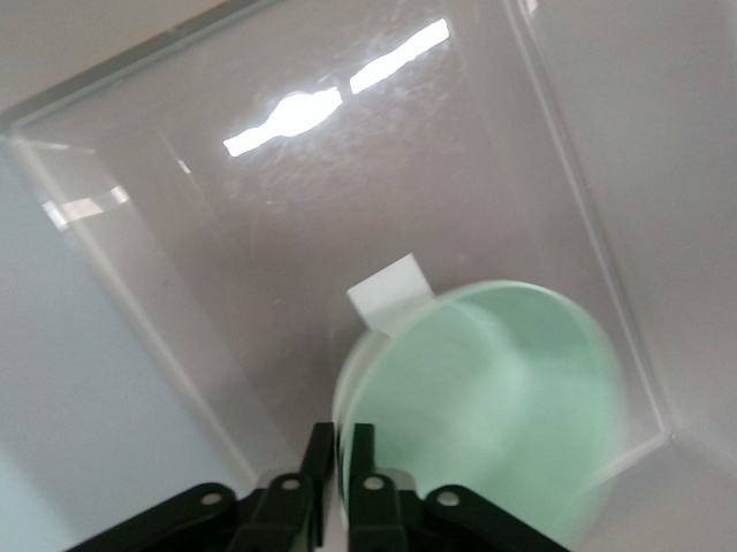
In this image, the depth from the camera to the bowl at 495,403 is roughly 0.202 meters.
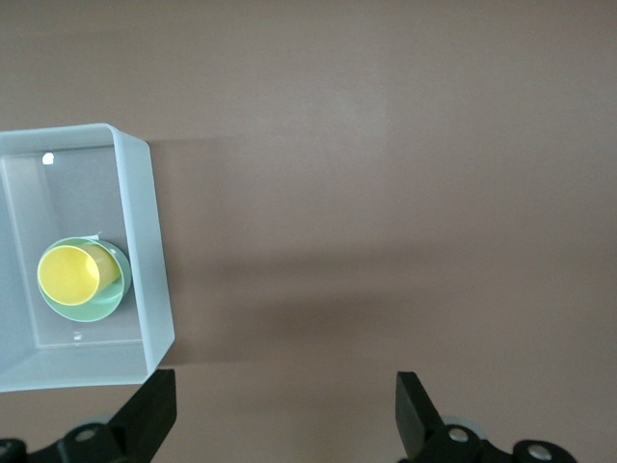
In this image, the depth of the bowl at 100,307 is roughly 0.514 meters.
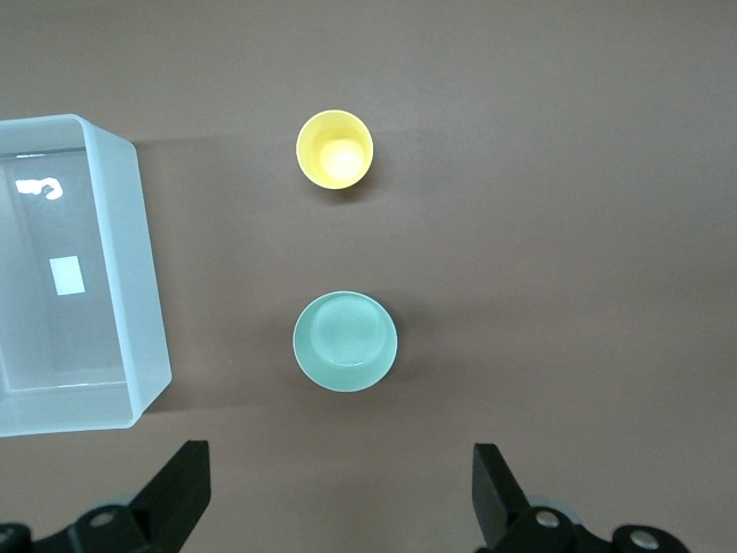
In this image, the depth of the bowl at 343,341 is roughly 0.553 meters.
